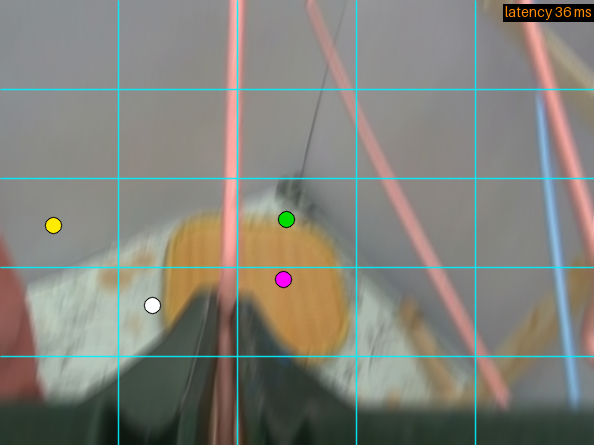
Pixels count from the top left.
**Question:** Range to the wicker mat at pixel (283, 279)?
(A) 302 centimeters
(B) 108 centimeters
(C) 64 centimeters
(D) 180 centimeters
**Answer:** C

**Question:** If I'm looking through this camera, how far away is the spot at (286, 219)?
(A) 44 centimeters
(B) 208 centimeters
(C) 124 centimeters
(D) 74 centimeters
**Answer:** D

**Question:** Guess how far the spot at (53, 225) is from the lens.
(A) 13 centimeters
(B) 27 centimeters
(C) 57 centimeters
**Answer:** C

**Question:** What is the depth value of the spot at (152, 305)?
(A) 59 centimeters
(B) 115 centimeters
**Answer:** A

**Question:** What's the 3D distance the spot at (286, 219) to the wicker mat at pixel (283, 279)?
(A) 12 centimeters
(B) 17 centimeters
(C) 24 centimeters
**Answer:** A

